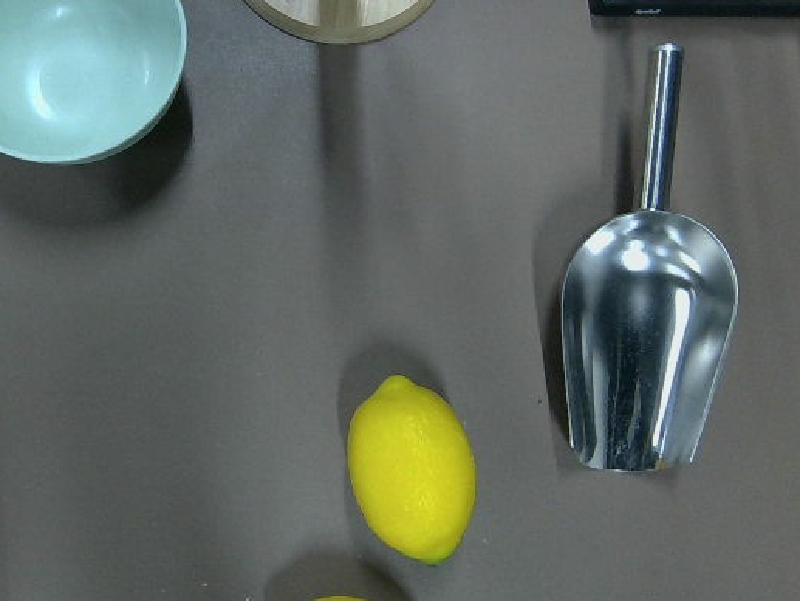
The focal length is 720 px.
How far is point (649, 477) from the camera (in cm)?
41.0
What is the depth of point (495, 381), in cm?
41.5
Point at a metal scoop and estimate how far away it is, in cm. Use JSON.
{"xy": [650, 285], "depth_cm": 39.7}
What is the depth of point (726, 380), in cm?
42.2
